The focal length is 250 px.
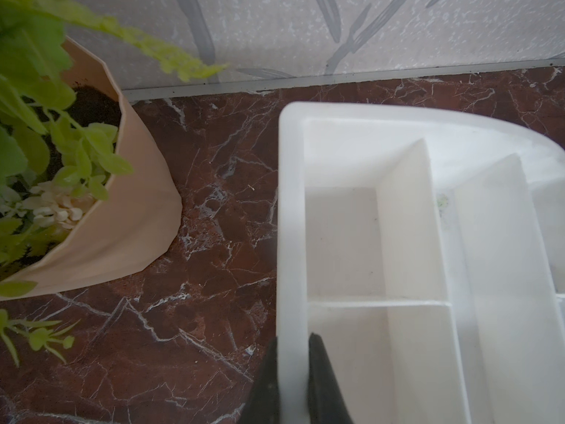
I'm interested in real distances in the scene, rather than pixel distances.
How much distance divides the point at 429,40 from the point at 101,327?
0.63 metres

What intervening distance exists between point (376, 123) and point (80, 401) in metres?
0.41

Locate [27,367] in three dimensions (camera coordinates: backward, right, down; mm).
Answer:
(-306, -295, 169)

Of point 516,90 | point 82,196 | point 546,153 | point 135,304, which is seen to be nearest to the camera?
point 546,153

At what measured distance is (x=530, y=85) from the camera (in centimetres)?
43.0

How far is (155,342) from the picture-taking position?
12.39 inches

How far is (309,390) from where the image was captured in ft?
0.25

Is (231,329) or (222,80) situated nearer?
(231,329)

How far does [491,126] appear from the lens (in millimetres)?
121

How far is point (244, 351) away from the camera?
0.31 metres

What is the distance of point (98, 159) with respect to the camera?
0.14 m

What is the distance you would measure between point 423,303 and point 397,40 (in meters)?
0.44

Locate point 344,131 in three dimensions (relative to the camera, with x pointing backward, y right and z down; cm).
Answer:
(-12.0, 3.1, -3.7)

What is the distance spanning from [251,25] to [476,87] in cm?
40.4

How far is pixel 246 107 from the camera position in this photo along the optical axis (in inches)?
15.76

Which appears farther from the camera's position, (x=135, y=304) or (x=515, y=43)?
(x=515, y=43)

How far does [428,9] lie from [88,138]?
467 millimetres

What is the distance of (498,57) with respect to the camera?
45.7 cm

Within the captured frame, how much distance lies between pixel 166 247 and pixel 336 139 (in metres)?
0.28

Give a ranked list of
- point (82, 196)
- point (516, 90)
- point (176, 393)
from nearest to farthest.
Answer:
point (82, 196), point (176, 393), point (516, 90)

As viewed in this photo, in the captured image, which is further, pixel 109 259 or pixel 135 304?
pixel 135 304

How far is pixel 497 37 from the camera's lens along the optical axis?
16.28 inches

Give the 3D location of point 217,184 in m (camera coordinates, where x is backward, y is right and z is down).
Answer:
(-0.367, -0.094, -0.038)
